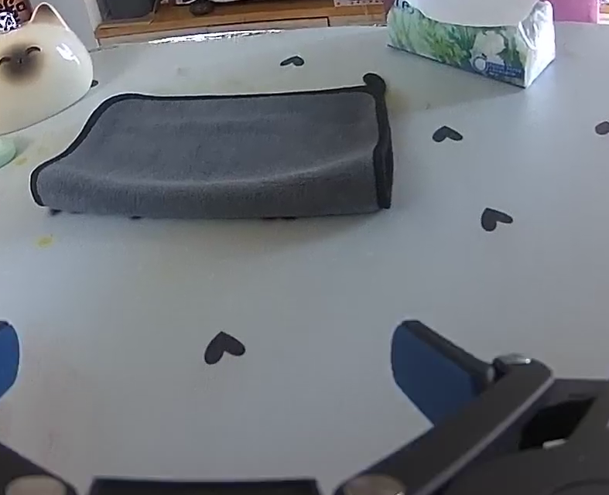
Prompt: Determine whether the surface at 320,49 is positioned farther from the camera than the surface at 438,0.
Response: Yes.

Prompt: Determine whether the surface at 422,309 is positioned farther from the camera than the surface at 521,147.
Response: No.

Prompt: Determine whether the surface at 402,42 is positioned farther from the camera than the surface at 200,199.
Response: Yes.

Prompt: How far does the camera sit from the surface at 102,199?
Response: About 44.1 centimetres.

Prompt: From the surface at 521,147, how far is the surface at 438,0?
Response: About 18.3 centimetres.

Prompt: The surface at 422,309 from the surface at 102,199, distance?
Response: About 26.3 centimetres.

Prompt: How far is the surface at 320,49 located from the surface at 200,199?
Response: About 30.1 centimetres.

